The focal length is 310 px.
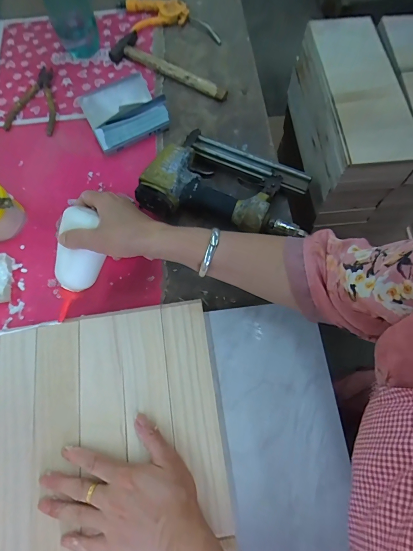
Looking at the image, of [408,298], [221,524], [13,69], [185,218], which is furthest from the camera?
[13,69]

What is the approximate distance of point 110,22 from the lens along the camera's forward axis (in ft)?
2.118

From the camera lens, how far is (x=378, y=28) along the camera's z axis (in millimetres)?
504

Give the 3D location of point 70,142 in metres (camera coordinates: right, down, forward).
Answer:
(-0.245, -0.239, 0.554)

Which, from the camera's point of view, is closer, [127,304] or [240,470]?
[240,470]

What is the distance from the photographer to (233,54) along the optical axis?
0.618 metres

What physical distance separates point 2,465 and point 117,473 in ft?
0.506

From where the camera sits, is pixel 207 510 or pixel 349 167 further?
pixel 349 167

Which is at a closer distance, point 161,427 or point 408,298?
point 408,298

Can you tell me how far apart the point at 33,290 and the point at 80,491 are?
28.0cm

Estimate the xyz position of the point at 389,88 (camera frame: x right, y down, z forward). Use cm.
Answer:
(26.3, -26.9, 44.3)

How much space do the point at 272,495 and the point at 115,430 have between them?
0.203 metres

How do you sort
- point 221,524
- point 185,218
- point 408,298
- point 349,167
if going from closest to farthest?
point 408,298 < point 221,524 < point 349,167 < point 185,218

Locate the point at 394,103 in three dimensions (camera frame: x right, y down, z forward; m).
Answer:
(0.263, -0.240, 0.430)

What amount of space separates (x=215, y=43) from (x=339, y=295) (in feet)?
1.927

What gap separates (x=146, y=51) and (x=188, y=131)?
208 mm

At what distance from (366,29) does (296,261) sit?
0.452m

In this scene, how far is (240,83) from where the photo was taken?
57.4 cm

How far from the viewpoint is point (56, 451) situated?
0.372 m

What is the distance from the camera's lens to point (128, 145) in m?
0.536

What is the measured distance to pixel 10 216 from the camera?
19.29 inches

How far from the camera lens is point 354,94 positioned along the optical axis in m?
0.433

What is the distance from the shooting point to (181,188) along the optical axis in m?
0.454
